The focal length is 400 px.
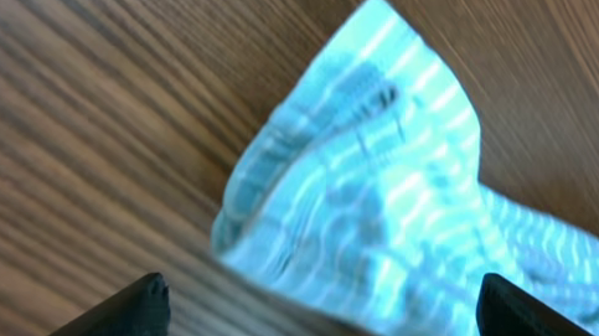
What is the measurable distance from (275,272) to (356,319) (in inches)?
1.68

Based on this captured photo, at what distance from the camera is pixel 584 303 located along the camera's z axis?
213 mm

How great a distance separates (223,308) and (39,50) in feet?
0.369

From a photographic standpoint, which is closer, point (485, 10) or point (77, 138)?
point (77, 138)

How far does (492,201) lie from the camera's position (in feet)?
0.607

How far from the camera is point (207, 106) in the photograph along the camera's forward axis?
139mm

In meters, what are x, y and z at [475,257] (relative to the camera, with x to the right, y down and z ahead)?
(0.070, 0.035, 0.156)

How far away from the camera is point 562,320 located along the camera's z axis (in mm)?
67

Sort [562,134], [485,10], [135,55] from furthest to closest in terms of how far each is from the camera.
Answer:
[562,134], [485,10], [135,55]

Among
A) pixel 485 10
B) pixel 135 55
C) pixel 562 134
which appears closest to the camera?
pixel 135 55

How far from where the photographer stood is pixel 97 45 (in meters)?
0.124

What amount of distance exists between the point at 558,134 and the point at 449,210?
0.087 meters

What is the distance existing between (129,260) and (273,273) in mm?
56

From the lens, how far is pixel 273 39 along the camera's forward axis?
5.39 inches

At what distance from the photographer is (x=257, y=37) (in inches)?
5.34

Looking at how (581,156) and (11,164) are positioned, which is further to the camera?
(581,156)

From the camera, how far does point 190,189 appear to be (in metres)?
0.147

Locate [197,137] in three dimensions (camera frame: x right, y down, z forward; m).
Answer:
(-0.035, -0.011, 0.142)

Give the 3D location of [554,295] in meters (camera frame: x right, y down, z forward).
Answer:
(0.136, 0.068, 0.207)

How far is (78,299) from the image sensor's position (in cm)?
15.0

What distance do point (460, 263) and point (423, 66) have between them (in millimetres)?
79

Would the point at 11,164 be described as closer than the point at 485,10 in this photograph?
Yes

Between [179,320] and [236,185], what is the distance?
0.066 m
